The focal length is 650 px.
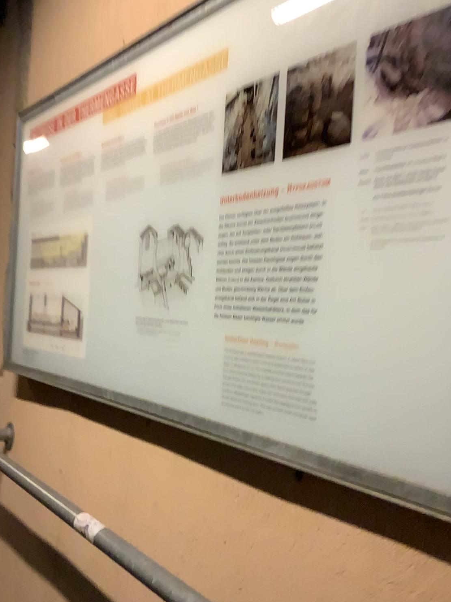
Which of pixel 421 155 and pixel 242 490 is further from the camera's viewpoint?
pixel 242 490

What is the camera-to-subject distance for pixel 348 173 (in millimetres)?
1003

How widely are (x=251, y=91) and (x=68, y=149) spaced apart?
96 cm

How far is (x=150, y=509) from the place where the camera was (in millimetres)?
1491

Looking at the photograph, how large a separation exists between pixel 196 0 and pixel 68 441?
1257mm

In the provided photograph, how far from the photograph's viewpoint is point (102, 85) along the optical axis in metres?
1.78

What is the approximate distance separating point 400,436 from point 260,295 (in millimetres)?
372

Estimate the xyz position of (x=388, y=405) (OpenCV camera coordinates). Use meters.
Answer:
(0.23, 0.15, 0.92)

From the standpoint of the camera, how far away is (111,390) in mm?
1648

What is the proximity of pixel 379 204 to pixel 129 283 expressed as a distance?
805mm

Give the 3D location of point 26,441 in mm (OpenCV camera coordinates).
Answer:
(-698, 493, 2259)

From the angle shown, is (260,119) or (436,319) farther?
(260,119)

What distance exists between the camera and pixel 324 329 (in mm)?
1026

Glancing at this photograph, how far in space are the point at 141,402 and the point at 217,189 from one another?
543 millimetres

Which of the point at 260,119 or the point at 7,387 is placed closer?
the point at 260,119

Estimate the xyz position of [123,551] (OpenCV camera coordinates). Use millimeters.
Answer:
(-198, 486, 1260)

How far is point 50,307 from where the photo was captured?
6.65 ft

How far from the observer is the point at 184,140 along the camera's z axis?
141 cm

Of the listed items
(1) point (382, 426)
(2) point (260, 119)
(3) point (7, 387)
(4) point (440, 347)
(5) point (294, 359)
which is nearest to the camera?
(4) point (440, 347)

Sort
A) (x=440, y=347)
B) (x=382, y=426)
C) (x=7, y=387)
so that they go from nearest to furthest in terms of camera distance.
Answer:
(x=440, y=347)
(x=382, y=426)
(x=7, y=387)

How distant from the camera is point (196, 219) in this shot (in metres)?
1.36

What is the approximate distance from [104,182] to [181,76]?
16.8 inches

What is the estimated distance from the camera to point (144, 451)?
4.98 feet
